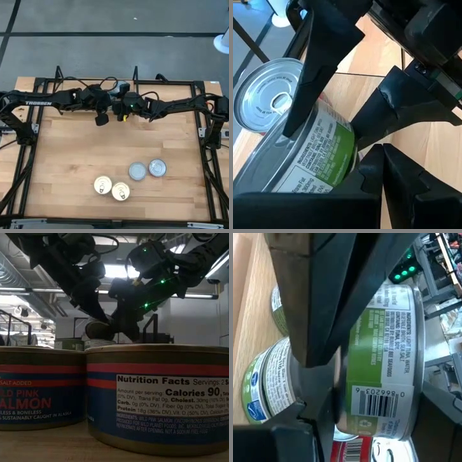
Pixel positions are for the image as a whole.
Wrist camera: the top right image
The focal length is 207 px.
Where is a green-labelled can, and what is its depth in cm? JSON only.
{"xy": [318, 153], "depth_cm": 9.0}
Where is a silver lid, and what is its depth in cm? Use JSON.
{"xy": [268, 95], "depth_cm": 20.8}
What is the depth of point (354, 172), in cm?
7.2
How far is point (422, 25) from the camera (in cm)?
8.1
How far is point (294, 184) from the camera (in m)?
0.08
